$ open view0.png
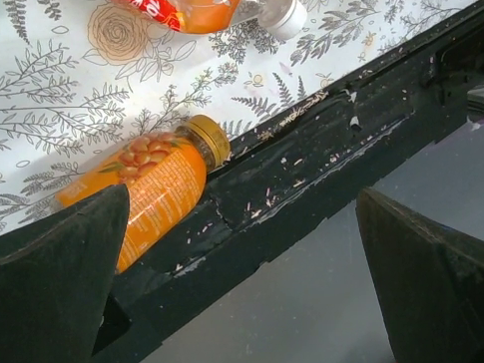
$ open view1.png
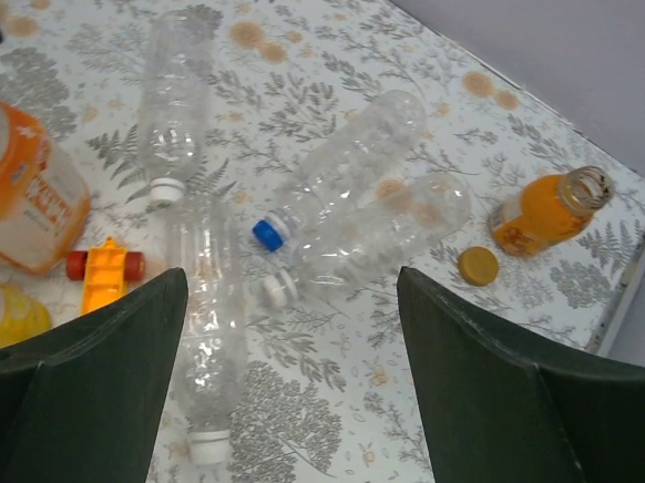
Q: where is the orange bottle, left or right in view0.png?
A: Left.
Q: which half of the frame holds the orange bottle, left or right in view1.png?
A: Right.
